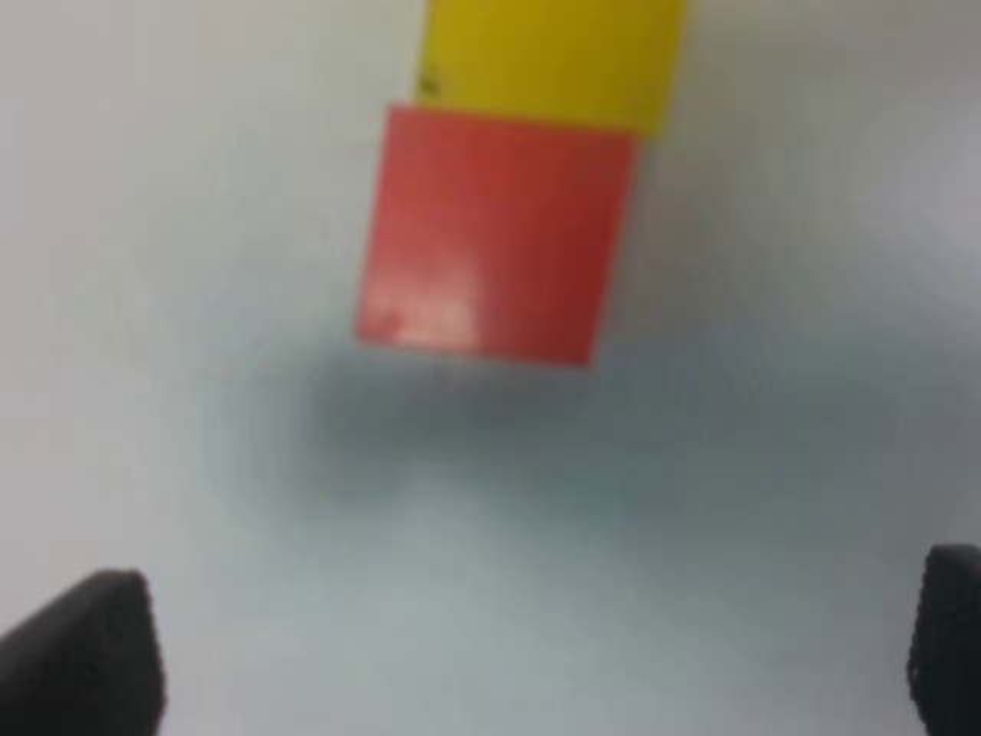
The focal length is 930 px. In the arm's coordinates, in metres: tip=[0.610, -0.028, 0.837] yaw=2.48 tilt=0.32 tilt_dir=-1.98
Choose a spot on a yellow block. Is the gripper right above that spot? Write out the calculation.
Yellow block: pixel (580, 62)
Where the gripper would land: (523, 485)
Error right in the picture ~ 0.009 m
Error up in the picture ~ 0.074 m
Picture right, in the arm's axes = (cos(yaw), sin(yaw)) = (cos(2.48), sin(2.48)) = (-0.789, 0.614)
Picture up, in the arm's axes = (-sin(yaw), cos(yaw)) = (-0.614, -0.789)
Move = error right * picture right + error up * picture up = 0.009 * (-0.789, 0.614) + 0.074 * (-0.614, -0.789) = (-0.053, -0.053) m
Goal = tip + move = (0.610, -0.028) + (-0.053, -0.053) = (0.557, -0.081) m
Length of the move = sqrt((-0.053)**2 + (-0.053)**2) = 0.075 m
Lined up (within 0.02 m)? 0.075 >= 0.02, so no
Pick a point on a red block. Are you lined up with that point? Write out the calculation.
Red block: pixel (498, 215)
Where the gripper would land: (523, 485)
Error right in the picture ~ -0.004 m
Error up in the picture ~ 0.052 m
Picture right, in the arm's axes = (cos(yaw), sin(yaw)) = (cos(2.48), sin(2.48)) = (-0.789, 0.614)
Picture up, in the arm's axes = (-sin(yaw), cos(yaw)) = (-0.614, -0.789)
Move = error right * picture right + error up * picture up = -0.004 * (-0.789, 0.614) + 0.052 * (-0.614, -0.789) = (-0.029, -0.043) m
Goal = tip + move = (0.610, -0.028) + (-0.029, -0.043) = (0.581, -0.071) m
Length of the move = sqrt((-0.029)**2 + (-0.043)**2) = 0.052 m
Lined up (within 0.02 m)? 0.052 >= 0.02, so no
